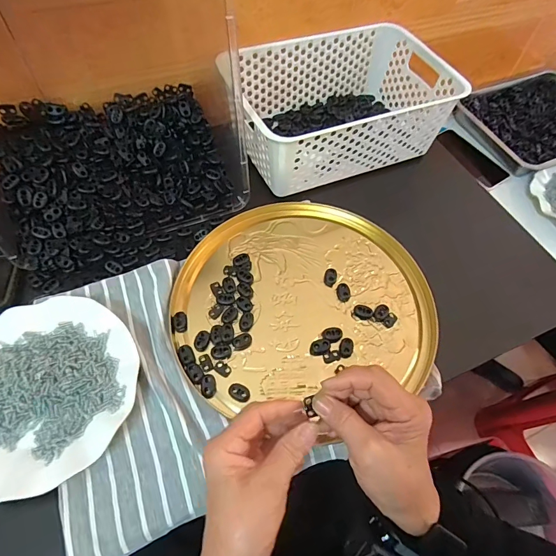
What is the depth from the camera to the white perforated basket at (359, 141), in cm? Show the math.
Edges: (244, 127), (471, 86)
Real size parallel to the image plane ≈ 34.1 cm
Size in the image = √((471 − 244)² + (127 − 86)²) = 231 px
Focal length ≈ 380 px
Depth = focal length × real size ÷ size in the image = 380 × 34.1 ÷ 231 = 56.1 cm
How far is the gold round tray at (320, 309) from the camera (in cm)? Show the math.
Edges: (169, 309), (437, 310)
Real size parallel to the image plane ≈ 31.2 cm
Size in the image = √((437 − 169)² + (310 − 309)²) = 268 px
Depth = focal length × real size ÷ size in the image = 380 × 31.2 ÷ 268 = 44.2 cm
